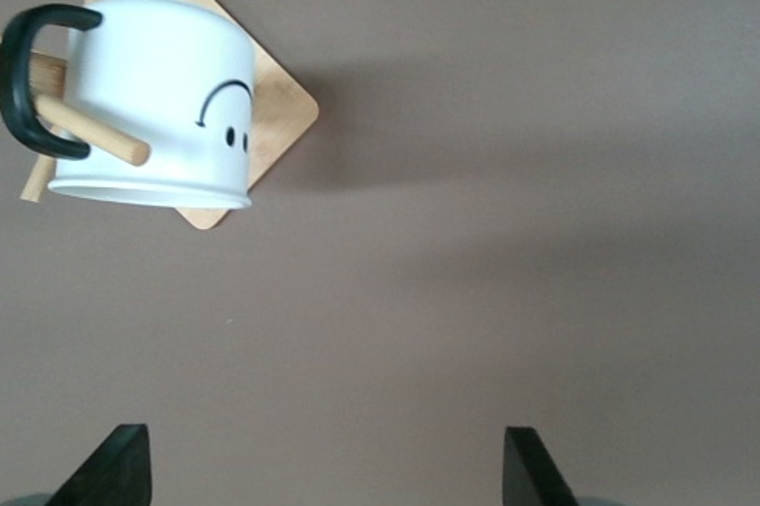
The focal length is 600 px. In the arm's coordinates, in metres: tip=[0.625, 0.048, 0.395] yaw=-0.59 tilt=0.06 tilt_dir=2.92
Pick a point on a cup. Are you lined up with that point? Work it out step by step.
Cup: at (160, 67)
Going straight down, the gripper lands at: (379, 252)
Offset right in the image ≈ -0.083 m
Offset up in the image ≈ 0.125 m
Image right, in the arm's axes = (cos(yaw), sin(yaw)) = (cos(-0.59), sin(-0.59)) = (0.831, -0.556)
Image up, in the arm's axes = (-sin(yaw), cos(yaw)) = (0.556, 0.831)
Move = offset right · image right + offset up · image up = -0.083 · (0.831, -0.556) + 0.125 · (0.556, 0.831) = (0.001, 0.150) m
New position = tip + move = (0.625, 0.048) + (0.001, 0.150) = (0.626, 0.198) m
Length of the move = √(0.001² + 0.150²) = 0.150 m
Lined up (within 0.02 m)? 0.150 ≥ 0.02, so no
